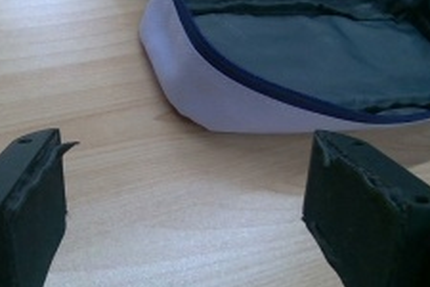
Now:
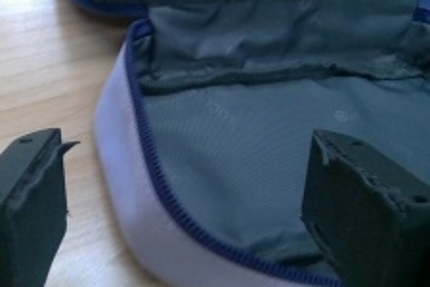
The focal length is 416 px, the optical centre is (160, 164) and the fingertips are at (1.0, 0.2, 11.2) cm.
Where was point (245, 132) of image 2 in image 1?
[255, 46]
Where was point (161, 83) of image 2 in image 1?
[190, 5]
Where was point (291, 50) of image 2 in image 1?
out of view
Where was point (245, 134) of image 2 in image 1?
[255, 47]
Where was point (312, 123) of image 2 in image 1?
[306, 43]
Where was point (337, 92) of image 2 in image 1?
[325, 25]
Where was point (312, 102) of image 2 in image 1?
[305, 30]
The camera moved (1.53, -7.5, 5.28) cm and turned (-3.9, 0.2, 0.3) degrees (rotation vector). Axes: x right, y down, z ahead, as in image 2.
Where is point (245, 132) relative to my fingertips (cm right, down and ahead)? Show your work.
Same point in image 1: (255, 46)
Lens distortion: small
Corrected for the turn = (255, 46) rotated by (3.9, -0.2, -0.3) degrees = (255, 14)
Shift in y = 14 - 132 = -118 px
Pixels from centre = 14 - 164 = -150 px
Depth = (focal length * move down - pixels from centre * move ahead) / shift = (416 * (-7.5) - (-150) * 5.28) / (-118) = (-3120 - (-792)) / (-118) = -2328 / (-118) = 19.7 cm
Right of the camera = (x - centre x) * depth / focal length = (245 - 160) * 19.7 / 416 = 4.0 cm
Down from the camera = (y - centre y) * depth / focal length = (132 - 164) * 19.7 / 416 = -1.5 cm
Offset = (right, down, depth) - fingertips = (4.0, -1.5, 19.7) - (1.0, 0.2, 11.2) = (3.0, -1.7, 8.5) cm
Would the fingertips close on that exact spot? no
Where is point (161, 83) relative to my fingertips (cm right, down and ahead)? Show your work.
Same point in image 1: (190, 5)
Lens distortion: small
Corrected for the turn = (190, 5) rotated by (3.9, -0.2, -0.3) degrees = (188, -28)
Shift in y = -28 - 83 = -111 px
Pixels from centre = -28 - 164 = -192 px
Depth = (focal length * move down - pixels from centre * move ahead) / shift = (416 * (-7.5) - (-192) * 5.28) / (-111) = (-3120 - (-1013.76)) / (-111) = -2106.24 / (-111) = 19.0 cm
Right of the camera = (x - centre x) * depth / focal length = (161 - 160) * 19.0 / 416 = 0.0 cm
Down from the camera = (y - centre y) * depth / focal length = (83 - 164) * 19.0 / 416 = -3.7 cm
Offset = (right, down, depth) - fingertips = (0.0, -3.7, 19.0) - (1.0, 0.2, 11.2) = (-1.0, -3.9, 7.8) cm
Would the fingertips close on that exact spot? no
